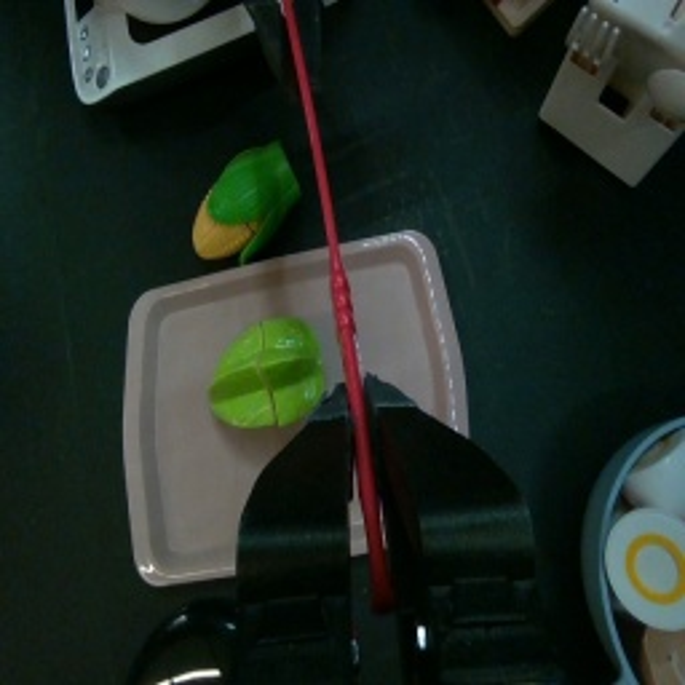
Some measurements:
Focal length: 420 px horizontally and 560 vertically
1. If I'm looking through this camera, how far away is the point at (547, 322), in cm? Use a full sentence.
From where the picture was taken, the point at (547, 322) is about 25.8 cm away.
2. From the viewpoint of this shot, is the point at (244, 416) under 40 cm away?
yes
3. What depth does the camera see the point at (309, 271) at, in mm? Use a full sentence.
The z-distance from the camera to the point at (309, 271) is 282 mm.
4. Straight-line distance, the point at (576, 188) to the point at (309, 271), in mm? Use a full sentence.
Measured in 3D, the distance from the point at (576, 188) to the point at (309, 271) is 182 mm.
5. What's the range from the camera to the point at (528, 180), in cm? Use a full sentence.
Seen from the camera, the point at (528, 180) lies at a depth of 28.0 cm.
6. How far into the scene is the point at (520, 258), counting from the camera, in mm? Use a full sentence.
The distance between the lens and the point at (520, 258) is 269 mm.
